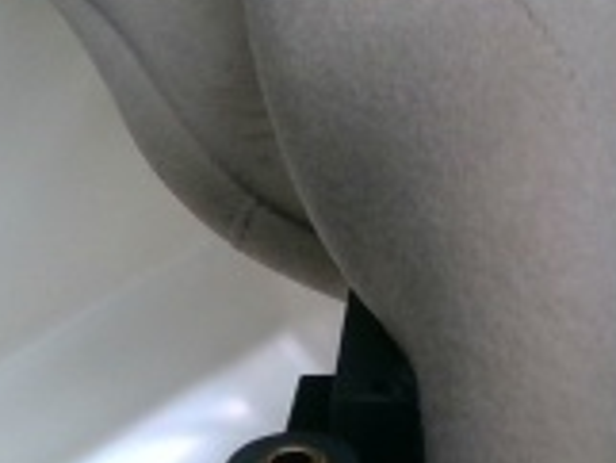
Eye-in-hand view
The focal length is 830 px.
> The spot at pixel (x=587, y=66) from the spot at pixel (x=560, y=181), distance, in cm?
Estimated: 1.4 cm.
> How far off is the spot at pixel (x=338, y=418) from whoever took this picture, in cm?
Approximately 7.8 cm.
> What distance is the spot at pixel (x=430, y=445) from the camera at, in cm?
About 7.7 cm from the camera.
